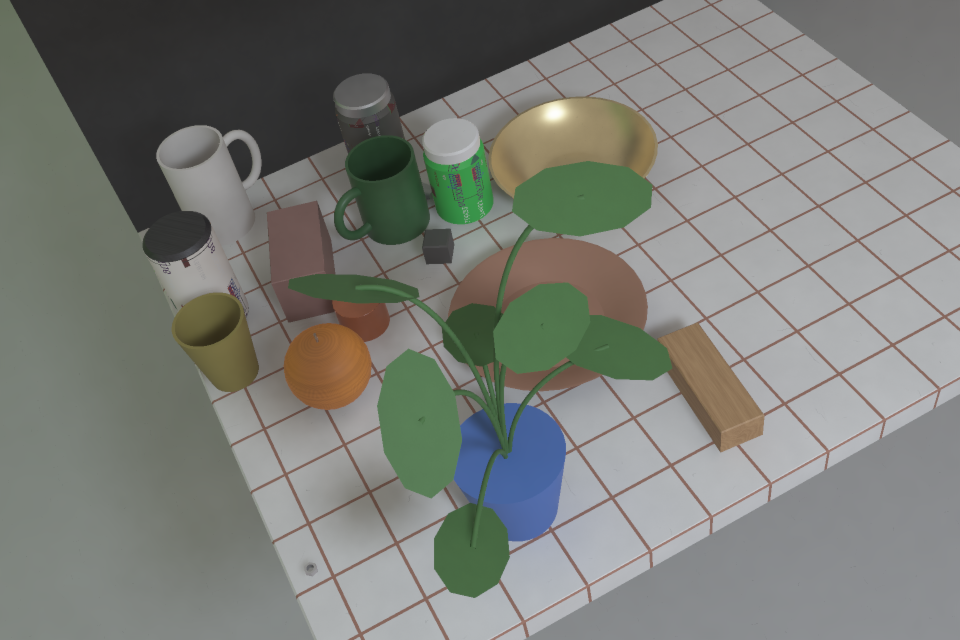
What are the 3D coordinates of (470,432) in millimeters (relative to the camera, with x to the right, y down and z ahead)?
(-8, 89, 854)

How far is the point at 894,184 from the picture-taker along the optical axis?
1.074m

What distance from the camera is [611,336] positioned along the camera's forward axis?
2.584 feet

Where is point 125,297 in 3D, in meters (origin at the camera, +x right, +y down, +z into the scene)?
(-0.719, -0.046, 2.184)

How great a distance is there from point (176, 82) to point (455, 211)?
0.422 meters

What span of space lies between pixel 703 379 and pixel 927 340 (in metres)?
0.208

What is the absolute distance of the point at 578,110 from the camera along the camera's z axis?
1175mm

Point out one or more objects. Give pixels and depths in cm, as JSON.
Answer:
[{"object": "box", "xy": [299, 257], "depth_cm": 104.6}, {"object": "cup", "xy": [210, 327], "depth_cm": 102.6}]

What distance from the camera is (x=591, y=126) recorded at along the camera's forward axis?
1.173 metres

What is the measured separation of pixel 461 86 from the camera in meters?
1.494

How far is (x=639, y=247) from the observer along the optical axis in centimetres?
107.0

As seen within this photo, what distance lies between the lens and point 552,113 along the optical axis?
1.177m

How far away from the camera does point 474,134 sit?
1.064m

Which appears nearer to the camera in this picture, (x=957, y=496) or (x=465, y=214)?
(x=465, y=214)

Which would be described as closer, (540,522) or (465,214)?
(540,522)

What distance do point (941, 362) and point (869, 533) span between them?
2.518ft

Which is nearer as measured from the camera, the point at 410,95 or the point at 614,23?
the point at 614,23

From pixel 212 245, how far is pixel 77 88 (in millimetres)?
372
